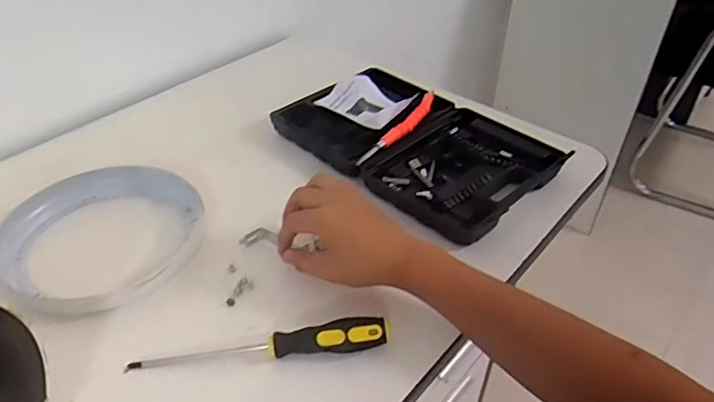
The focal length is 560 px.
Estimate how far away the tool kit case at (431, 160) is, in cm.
73.4
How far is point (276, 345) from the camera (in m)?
0.48
